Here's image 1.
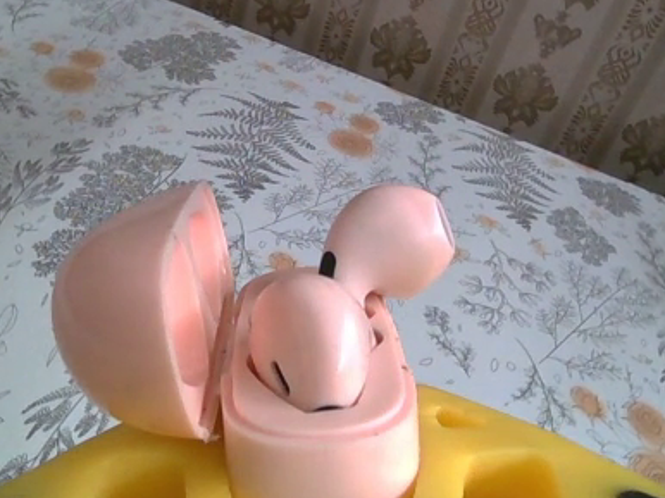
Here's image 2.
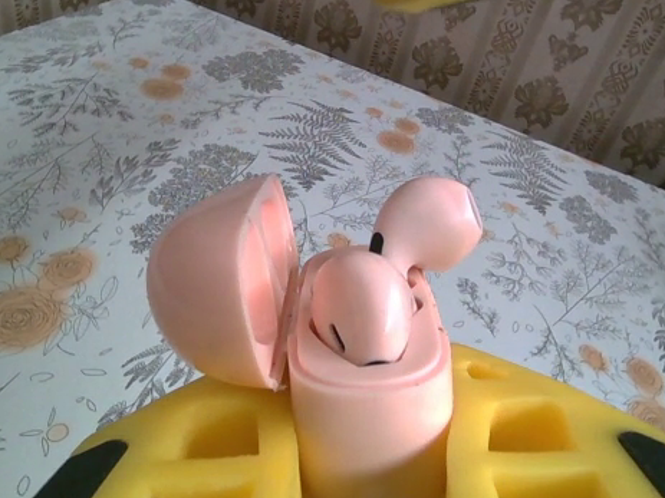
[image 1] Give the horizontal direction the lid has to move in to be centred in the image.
right
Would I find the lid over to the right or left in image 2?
left
